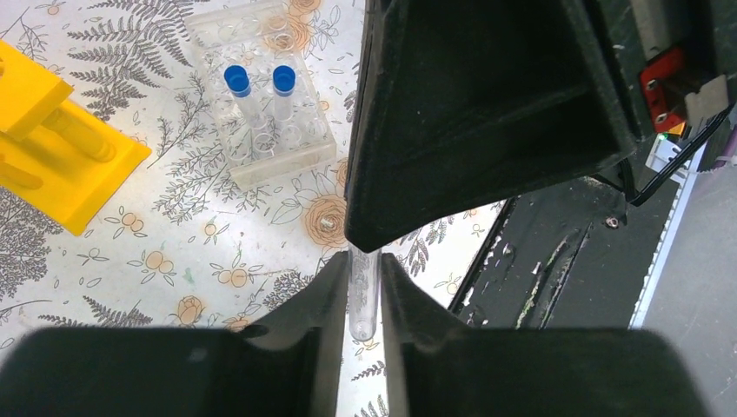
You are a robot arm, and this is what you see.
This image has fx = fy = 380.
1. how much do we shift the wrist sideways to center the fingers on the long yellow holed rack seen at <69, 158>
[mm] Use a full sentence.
The off-center distance of the long yellow holed rack seen at <69, 158> from the gripper centerline is 210 mm left.
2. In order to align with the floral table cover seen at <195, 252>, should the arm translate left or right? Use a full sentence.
To center on the floral table cover seen at <195, 252>, the arm must translate left.
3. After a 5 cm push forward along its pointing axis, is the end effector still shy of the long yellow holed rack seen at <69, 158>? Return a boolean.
true
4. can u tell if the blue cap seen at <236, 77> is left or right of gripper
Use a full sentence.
Aligning the TCP with the blue cap seen at <236, 77> requires a shift to the left.
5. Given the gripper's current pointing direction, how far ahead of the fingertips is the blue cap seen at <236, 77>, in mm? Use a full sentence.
The approach depth from the fingertips to the blue cap seen at <236, 77> is about 113 mm.
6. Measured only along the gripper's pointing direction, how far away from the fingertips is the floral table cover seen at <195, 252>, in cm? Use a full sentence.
To be level with the floral table cover seen at <195, 252>, the gripper must still advance 6.8 cm.
